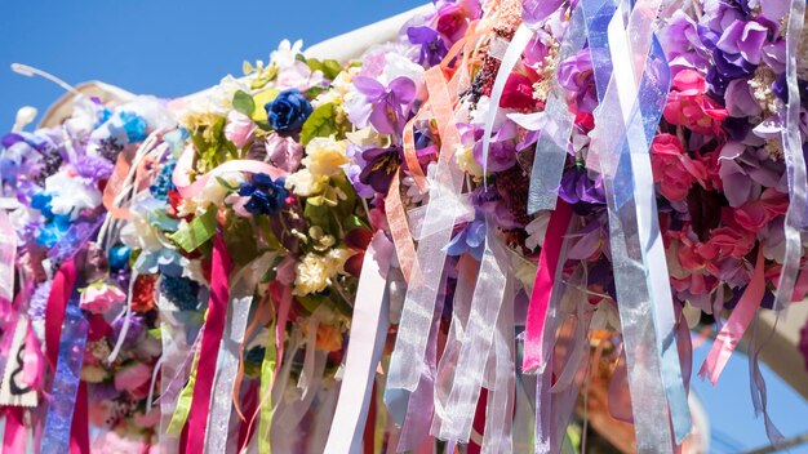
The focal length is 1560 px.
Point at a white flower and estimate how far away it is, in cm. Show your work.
Position in the image: (71, 194)
Edges: (45, 185), (100, 204)
Apparent span = √((100 - 45)² + (204 - 185)²) = 58 px
Physical span ≈ 6.5 cm
Distance = focal length · physical span / apparent span = 1560 · 6.5 / 58 = 174.8 cm
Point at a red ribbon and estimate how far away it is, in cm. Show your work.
Position in the image: (545, 285)
Edges: (527, 370), (562, 200)
Apparent span = √((562 - 527)² + (370 - 200)²) = 174 px
Physical span ≈ 14.4 cm
Distance = focal length · physical span / apparent span = 1560 · 14.4 / 174 = 129.1 cm
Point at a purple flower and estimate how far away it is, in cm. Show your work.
Position in the image: (387, 102)
Edges: (374, 79), (399, 133)
Apparent span = √((399 - 374)² + (133 - 79)²) = 60 px
Physical span ≈ 5.4 cm
Distance = focal length · physical span / apparent span = 1560 · 5.4 / 60 = 140.4 cm
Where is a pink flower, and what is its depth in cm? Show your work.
Position in the image: (693, 105)
Edges: (674, 78), (715, 134)
Apparent span = √((715 - 674)² + (134 - 78)²) = 69 px
Physical span ≈ 5.4 cm
Distance = focal length · physical span / apparent span = 1560 · 5.4 / 69 = 122.1 cm
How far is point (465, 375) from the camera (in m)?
1.33
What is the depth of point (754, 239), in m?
1.26
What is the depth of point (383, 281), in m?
1.44
